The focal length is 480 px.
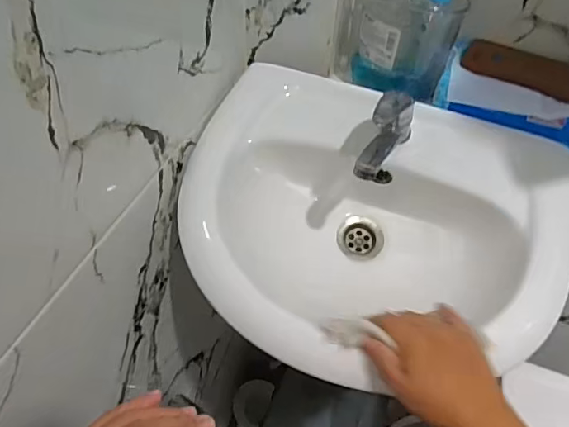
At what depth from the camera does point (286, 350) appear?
493mm

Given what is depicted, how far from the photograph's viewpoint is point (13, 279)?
0.38 metres

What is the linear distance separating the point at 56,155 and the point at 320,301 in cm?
35.4

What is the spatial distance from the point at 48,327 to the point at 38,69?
0.734 feet

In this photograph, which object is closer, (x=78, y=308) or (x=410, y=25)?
(x=78, y=308)

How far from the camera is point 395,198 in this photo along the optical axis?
641mm

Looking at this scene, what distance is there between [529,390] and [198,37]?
590 millimetres

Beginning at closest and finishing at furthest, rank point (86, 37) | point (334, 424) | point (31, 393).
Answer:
1. point (86, 37)
2. point (31, 393)
3. point (334, 424)

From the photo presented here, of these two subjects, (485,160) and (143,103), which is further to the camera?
(485,160)

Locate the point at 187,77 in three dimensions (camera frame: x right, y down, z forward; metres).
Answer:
(-0.105, -0.148, 0.520)

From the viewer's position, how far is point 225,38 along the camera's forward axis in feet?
1.91

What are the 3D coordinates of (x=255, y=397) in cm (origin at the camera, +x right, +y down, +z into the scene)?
(-7.1, 45.8, 123.6)

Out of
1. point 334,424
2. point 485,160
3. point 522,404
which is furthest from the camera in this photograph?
point 334,424

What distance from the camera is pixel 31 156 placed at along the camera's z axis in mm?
347

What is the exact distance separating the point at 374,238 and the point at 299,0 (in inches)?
12.34

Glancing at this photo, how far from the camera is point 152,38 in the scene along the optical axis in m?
0.44

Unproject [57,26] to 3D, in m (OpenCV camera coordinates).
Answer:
(-0.155, -0.128, 0.328)

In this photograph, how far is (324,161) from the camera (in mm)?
644

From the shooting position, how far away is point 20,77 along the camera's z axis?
1.026 ft

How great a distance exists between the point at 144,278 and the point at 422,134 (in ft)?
1.21

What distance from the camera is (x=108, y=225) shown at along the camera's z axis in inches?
18.36

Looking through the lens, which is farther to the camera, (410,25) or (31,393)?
(410,25)

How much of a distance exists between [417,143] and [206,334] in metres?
0.52
